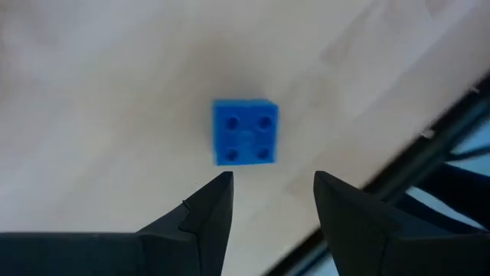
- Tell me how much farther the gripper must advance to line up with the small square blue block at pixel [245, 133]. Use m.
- 0.026 m
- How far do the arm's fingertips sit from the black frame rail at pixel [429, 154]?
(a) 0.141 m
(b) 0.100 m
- a
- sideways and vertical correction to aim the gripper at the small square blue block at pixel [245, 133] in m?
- Left: 0.011 m, up: 0.015 m
